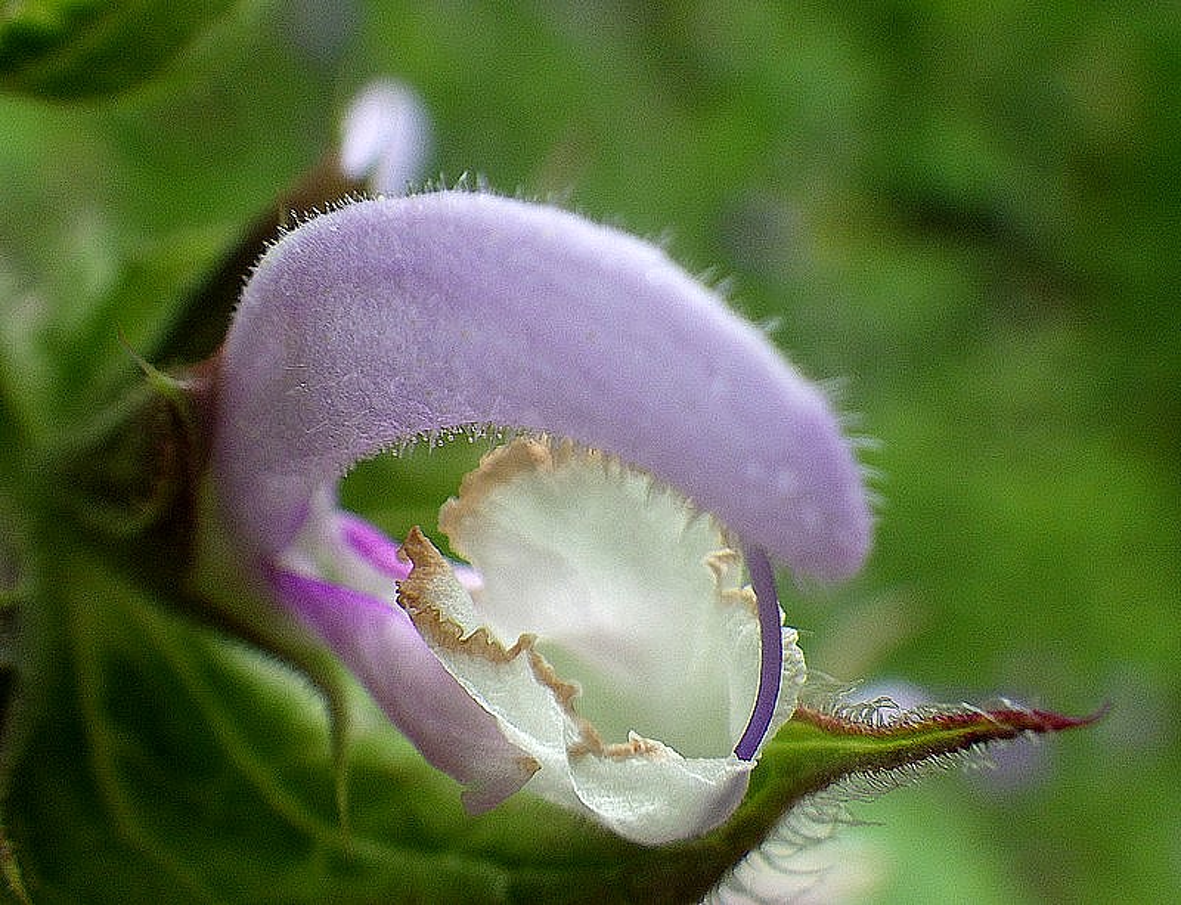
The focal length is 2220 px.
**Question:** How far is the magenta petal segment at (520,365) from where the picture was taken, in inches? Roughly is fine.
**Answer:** 2 inches.

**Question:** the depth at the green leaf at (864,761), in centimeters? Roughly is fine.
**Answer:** 6 centimeters.

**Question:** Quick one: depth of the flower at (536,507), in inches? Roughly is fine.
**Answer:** 3 inches.

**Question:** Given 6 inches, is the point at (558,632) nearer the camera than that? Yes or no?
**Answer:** Yes.

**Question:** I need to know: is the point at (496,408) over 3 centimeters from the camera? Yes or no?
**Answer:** Yes.

